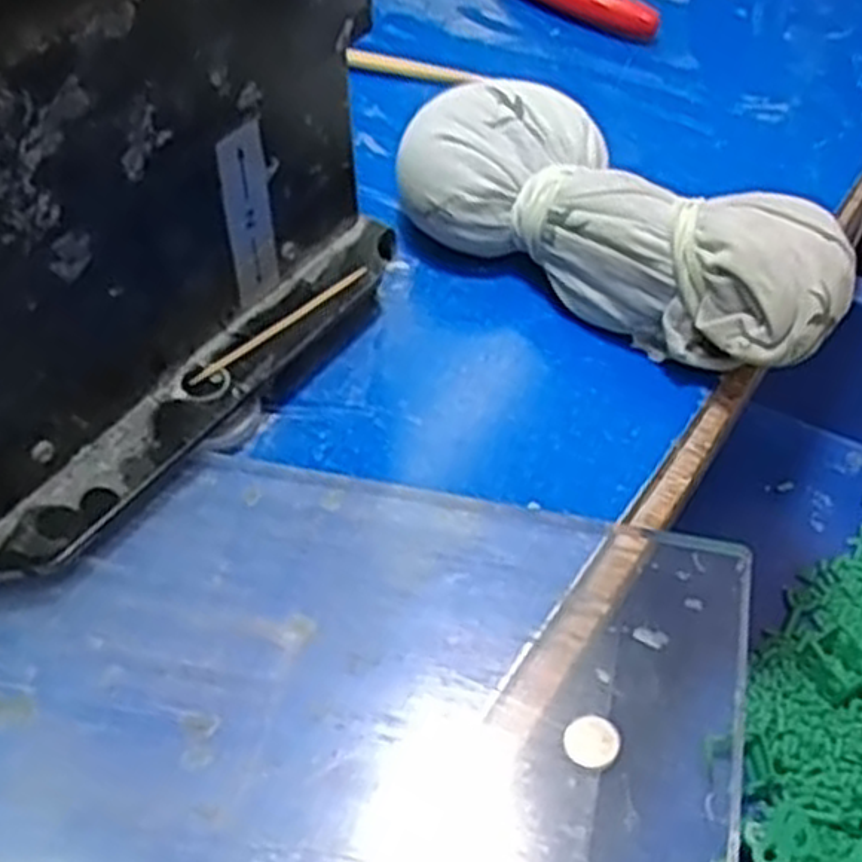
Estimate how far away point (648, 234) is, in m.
0.285
